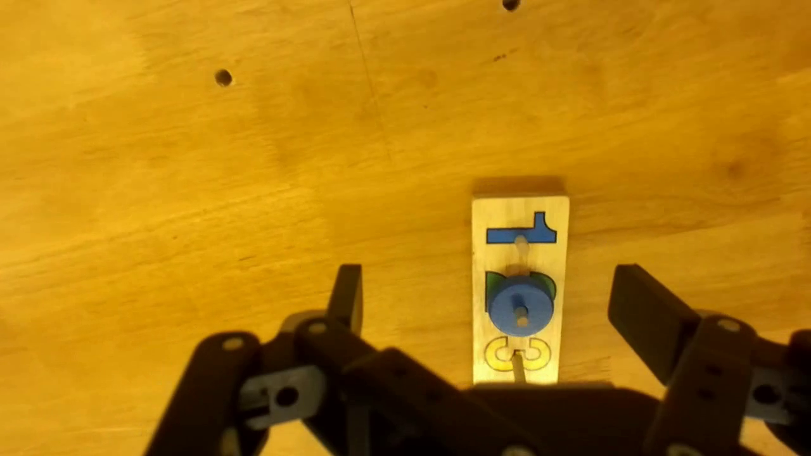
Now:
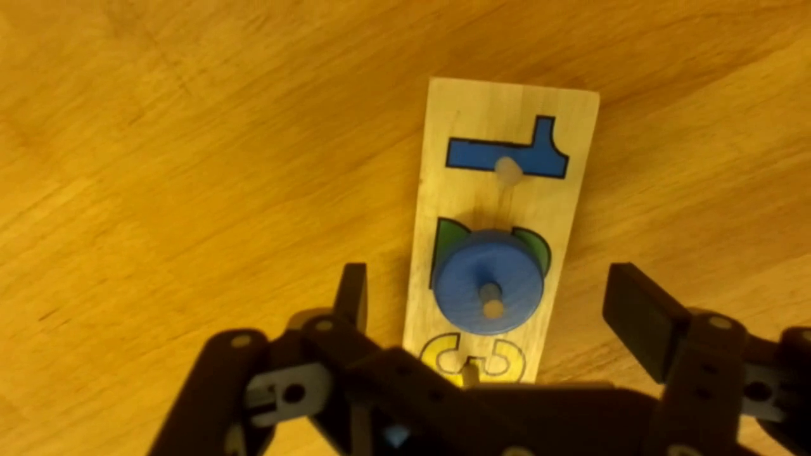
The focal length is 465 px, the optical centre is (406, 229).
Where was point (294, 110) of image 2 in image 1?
[446, 185]
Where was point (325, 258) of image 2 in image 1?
[432, 269]
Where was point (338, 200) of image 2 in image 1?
[452, 239]
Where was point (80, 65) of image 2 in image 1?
[334, 128]
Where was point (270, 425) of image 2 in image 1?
on the gripper
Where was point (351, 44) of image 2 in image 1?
[491, 160]
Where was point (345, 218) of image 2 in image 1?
[452, 250]
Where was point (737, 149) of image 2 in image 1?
[684, 272]
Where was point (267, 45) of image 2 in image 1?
[444, 148]
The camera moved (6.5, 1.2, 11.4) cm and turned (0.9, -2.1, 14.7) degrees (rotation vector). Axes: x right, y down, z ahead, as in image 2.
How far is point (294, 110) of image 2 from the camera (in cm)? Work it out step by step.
In image 1: (446, 185)
Lens distortion: small
With the camera's turn undone = (446, 185) rotated by (-0.9, 2.1, -14.7) degrees = (451, 181)
Parallax in x = 451 - 294 = 157 px
Pixels from centre = 451 - 406 = 45 px
Depth = (focal length · move right - pixels from centre · move ahead) / parallax = (465 · 6.5 - 45 · 11.4) / 157 = (3022.5 - 513) / 157 = 2509.5 / 157 = 16.0 cm
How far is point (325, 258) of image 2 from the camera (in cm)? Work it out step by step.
In image 1: (432, 269)
Lens distortion: small
With the camera's turn undone = (432, 269) rotated by (-0.9, 2.1, -14.7) degrees = (459, 266)
Parallax in x = 459 - 325 = 134 px
Pixels from centre = 459 - 406 = 53 px
Depth = (focal length · move right - pixels from centre · move ahead) / parallax = (465 · 6.5 - 53 · 11.4) / 134 = (3022.5 - 604.2) / 134 = 2418.3 / 134 = 18.0 cm
